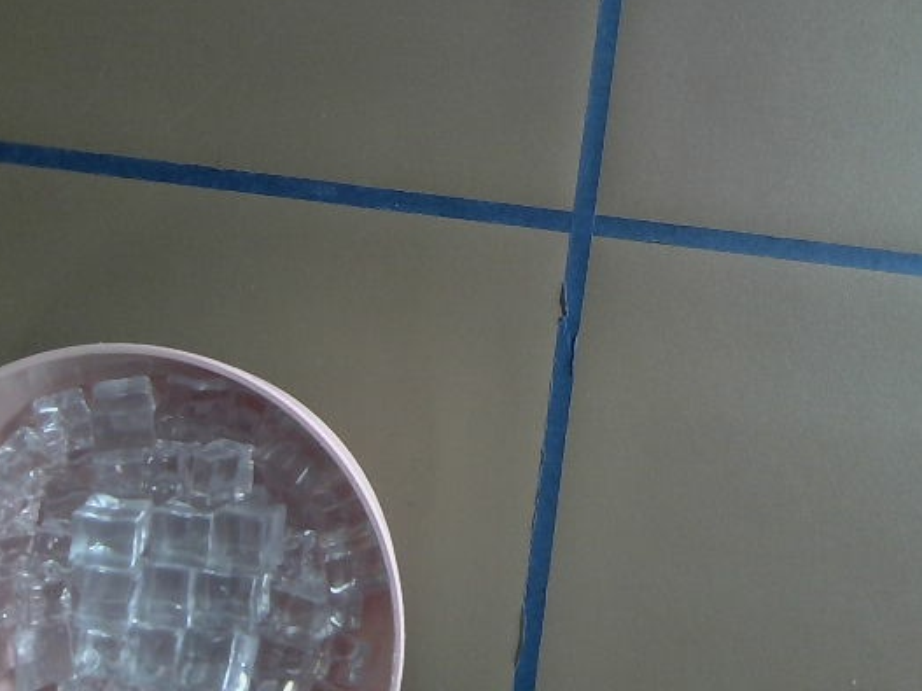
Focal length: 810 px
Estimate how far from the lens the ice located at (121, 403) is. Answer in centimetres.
The camera is 32.6 cm from the ice located at (121, 403).
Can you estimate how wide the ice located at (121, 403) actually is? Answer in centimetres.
Somewhere near 2.3 cm.
